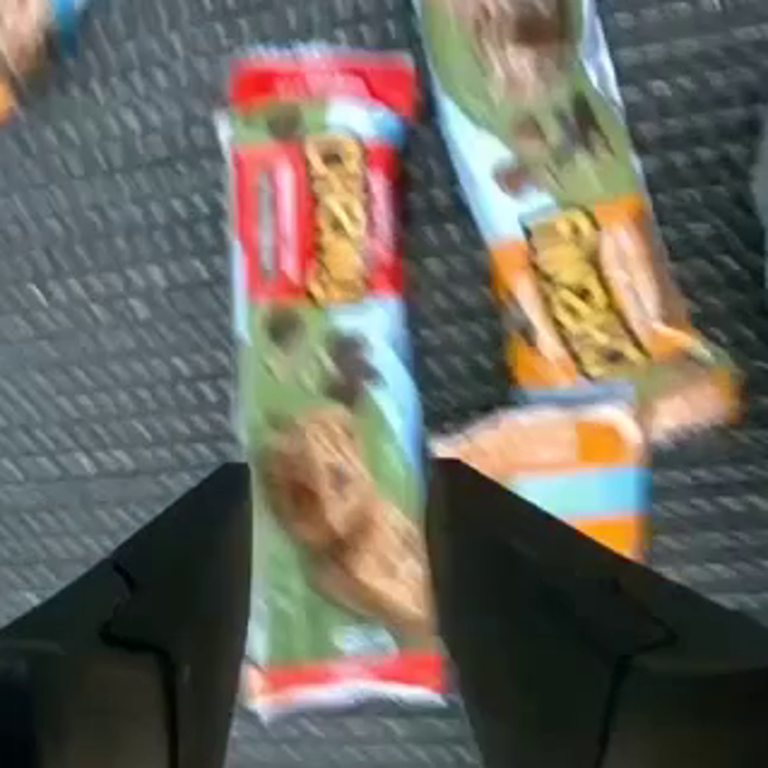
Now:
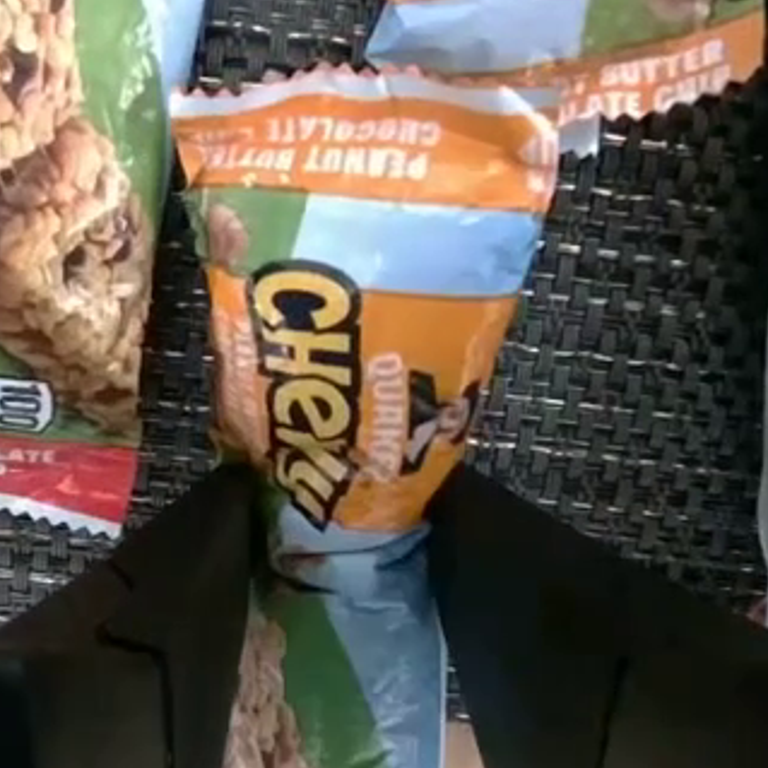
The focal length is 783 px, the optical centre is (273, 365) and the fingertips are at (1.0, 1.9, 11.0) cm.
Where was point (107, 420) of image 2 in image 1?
[416, 637]
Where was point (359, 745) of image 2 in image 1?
out of view
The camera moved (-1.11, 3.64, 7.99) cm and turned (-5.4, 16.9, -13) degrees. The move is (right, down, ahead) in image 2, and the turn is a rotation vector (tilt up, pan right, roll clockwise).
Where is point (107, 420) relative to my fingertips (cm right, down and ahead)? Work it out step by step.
Same point in image 1: (416, 637)
Lens distortion: small
With the camera's turn undone = (416, 637) rotated by (5.4, -16.9, 13) degrees = (129, 555)
Parallax in y = 555 - 420 = 135 px
Pixels from centre = 555 - 365 = 190 px
Depth = (focal length · move down - pixels from centre · move ahead) / parallax = (783 · 3.64 - 190 · 7.99) / 135 = (2850.12 - 1518.1) / 135 = 1332.02 / 135 = 9.9 cm
Right of the camera = (x - centre x) · depth / focal length = (107 - 273) · 9.9 / 783 = -2.1 cm
Down from the camera = (y - centre y) · depth / focal length = (420 - 365) · 9.9 / 783 = 0.7 cm
From the fingertips = (right, down, depth) - fingertips = (-2.1, 0.7, 9.9) - (1.0, 1.9, 11.0) = (-3.1, -1.2, -1.1) cm
Is that point where the fingertips would close? maybe
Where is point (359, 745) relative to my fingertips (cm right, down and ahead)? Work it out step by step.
Same point in image 1: out of view, so can't triangulate
Estimated depth ≈ 9.8 cm
Right of the camera = (x - centre x) · depth / focal length = (359 - 273) · 9.8 / 783 = 1.1 cm
Down from the camera = (y - centre y) · depth / focal length = (745 - 365) · 9.8 / 783 = 4.8 cm
From the fingertips = (right, down, depth) - fingertips = (1.1, 4.8, 9.8) - (1.0, 1.9, 11.0) = (0.1, 2.9, -1.2) cm
Is that point where the fingertips would close? no
